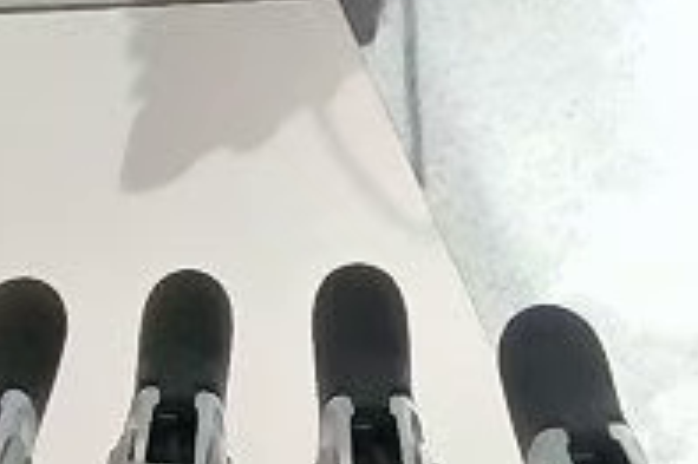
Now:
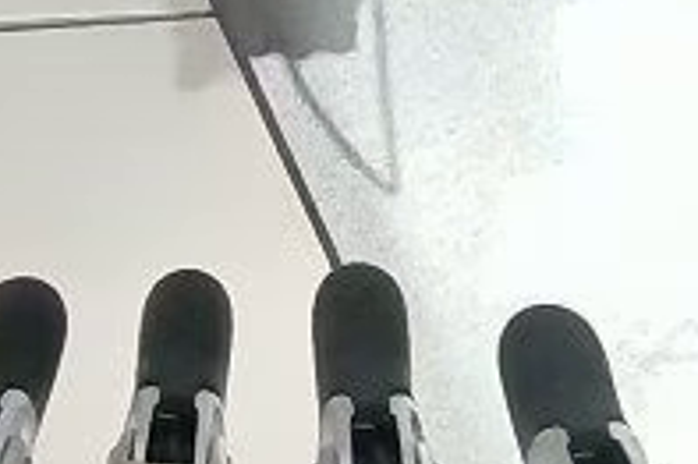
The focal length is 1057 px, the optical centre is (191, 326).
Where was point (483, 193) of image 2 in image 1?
[599, 179]
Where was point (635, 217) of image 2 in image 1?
out of view
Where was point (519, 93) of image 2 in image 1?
[640, 76]
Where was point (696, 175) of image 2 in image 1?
out of view
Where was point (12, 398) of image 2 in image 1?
on the gripper
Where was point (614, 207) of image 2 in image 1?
out of view
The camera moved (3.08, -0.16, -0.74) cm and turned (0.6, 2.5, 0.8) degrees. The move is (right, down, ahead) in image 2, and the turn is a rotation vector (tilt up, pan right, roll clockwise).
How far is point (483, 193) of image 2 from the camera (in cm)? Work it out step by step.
Same point in image 1: (599, 179)
Lens distortion: small
With the camera's turn undone = (599, 179) rotated by (-0.6, -2.5, -0.8) degrees = (544, 187)
Disparity in x = 544 - 483 = 61 px
Pixels from centre = 544 - 191 = 353 px
Depth = (focal length * move right - pixels from centre * move ahead) / disparity = (1057 * 3.08 - 353 * (-0.74)) / 61 = (3255.56 - (-261.22)) / 61 = 3516.78 / 61 = 57.7 cm
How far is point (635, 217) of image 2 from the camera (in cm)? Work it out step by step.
Same point in image 1: out of view, so can't triangulate
Depth ≈ 56.0 cm
